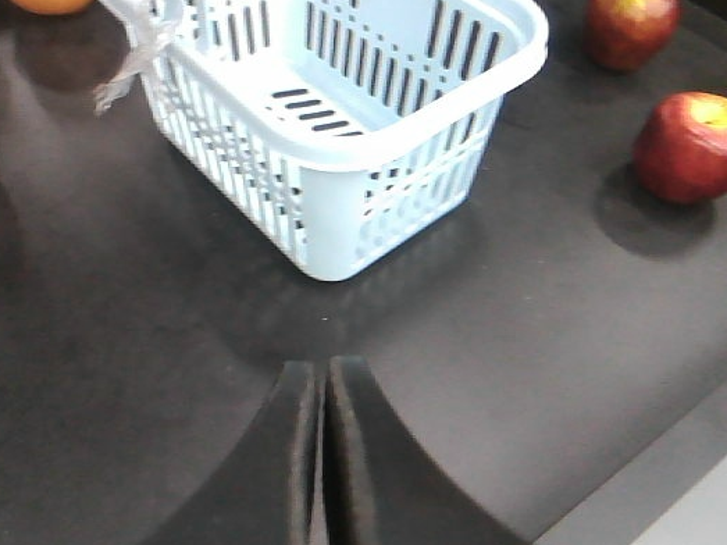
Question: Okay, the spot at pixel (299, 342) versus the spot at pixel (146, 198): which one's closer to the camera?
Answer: spot at pixel (299, 342)

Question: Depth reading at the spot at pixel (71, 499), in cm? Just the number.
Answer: 37.0

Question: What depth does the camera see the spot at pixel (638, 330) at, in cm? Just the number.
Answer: 46.1

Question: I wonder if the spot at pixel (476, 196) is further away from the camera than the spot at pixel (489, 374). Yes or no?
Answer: yes

